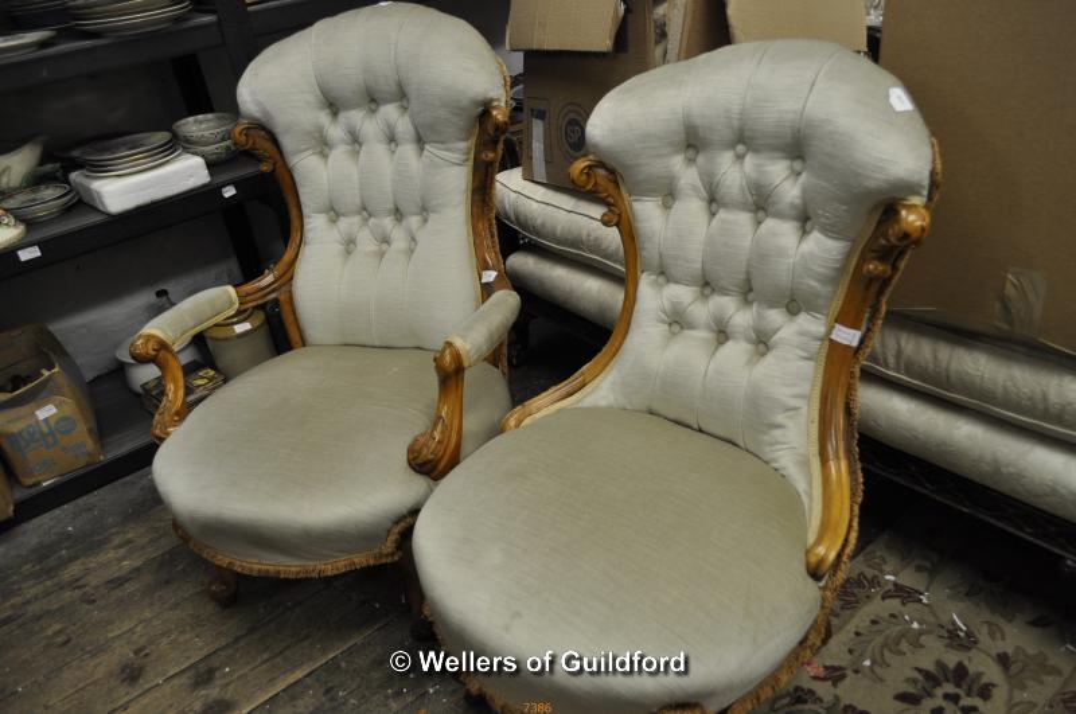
Prompt: the carved walnut frame at (837,358) vs the ceramic bowl at (205,129), which is further away
Response: The ceramic bowl

Prompt: the carved wooden armrest at (222,296) vs the buttoned chair back at (751,234), which is further away
Response: The carved wooden armrest

Prompt: the spot at pixel (938,308) vs the spot at pixel (790,574), which is further away
Response: The spot at pixel (938,308)

Prompt: Could you estimate how far the spot at pixel (338,464) is from the camera?
Response: 1.69 m

Prompt: Give me the range from the camera to the spot at pixel (663,168).
Response: 1.60 m

